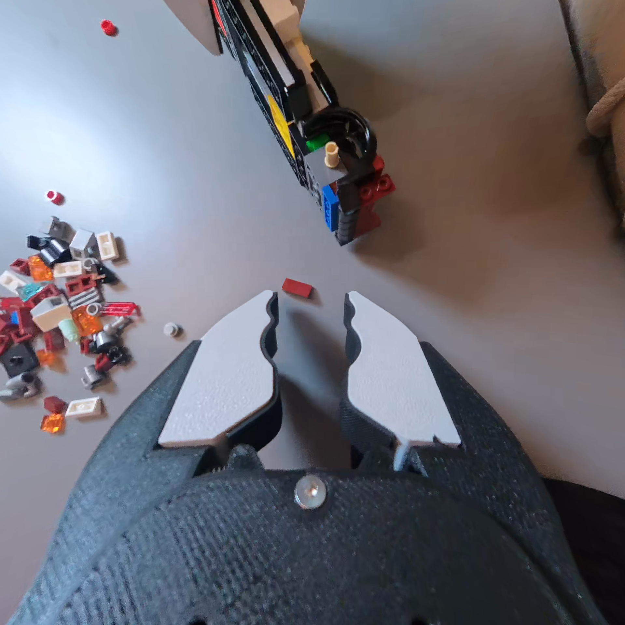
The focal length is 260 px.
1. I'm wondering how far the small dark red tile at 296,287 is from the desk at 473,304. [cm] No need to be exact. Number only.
10
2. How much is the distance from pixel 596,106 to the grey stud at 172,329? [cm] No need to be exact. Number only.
25
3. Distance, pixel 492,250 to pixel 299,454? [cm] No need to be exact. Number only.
16
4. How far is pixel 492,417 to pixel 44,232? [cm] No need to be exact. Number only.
23
